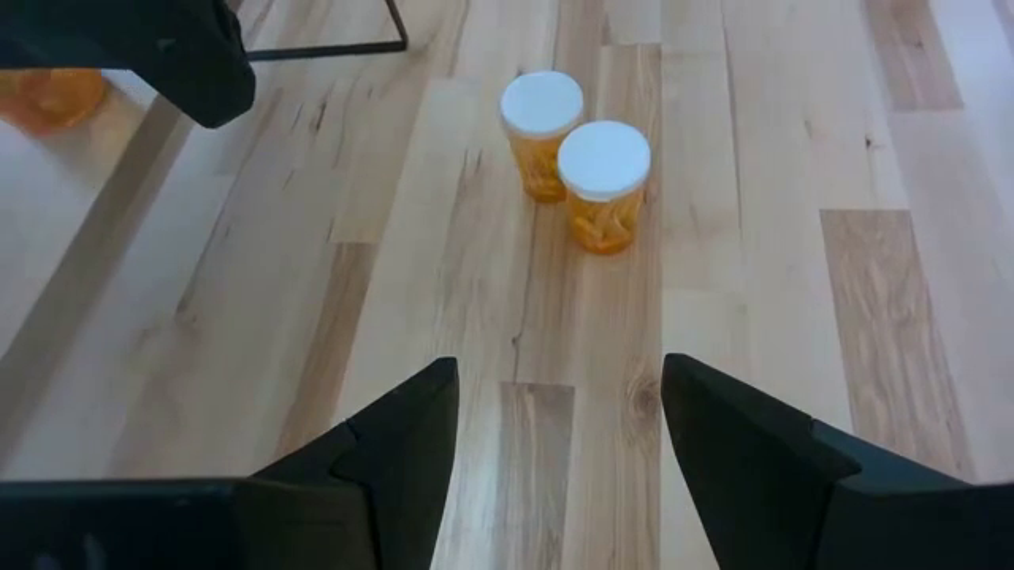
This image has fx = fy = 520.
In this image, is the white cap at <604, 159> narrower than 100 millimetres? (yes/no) yes
